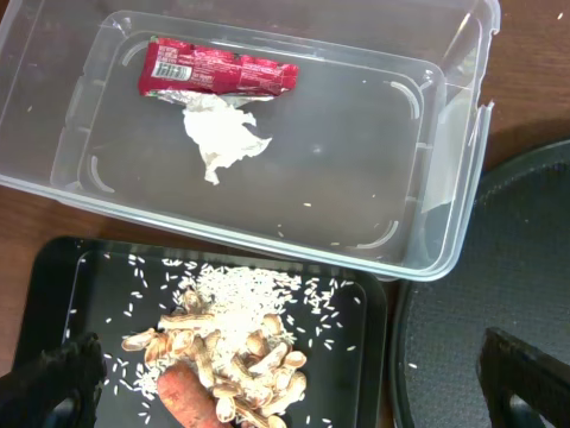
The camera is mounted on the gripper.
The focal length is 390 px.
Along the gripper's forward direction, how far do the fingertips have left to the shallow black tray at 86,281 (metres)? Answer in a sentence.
The fingertips would draw level with the shallow black tray at 86,281 after a forward move of 0.203 metres.
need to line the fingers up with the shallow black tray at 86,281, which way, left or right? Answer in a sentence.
Compared with the jaws, the shallow black tray at 86,281 is off to the left.
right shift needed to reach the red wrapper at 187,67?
No.
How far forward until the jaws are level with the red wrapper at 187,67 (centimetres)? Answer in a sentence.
The red wrapper at 187,67 lies ahead of the gripper tips, along the gripper axis, by 29.6 centimetres.
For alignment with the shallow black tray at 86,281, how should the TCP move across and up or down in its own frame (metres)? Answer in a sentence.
The sideways and vertical offset from the gripper's axis to the shallow black tray at 86,281 is 0.180 metres left and 0.126 metres down.
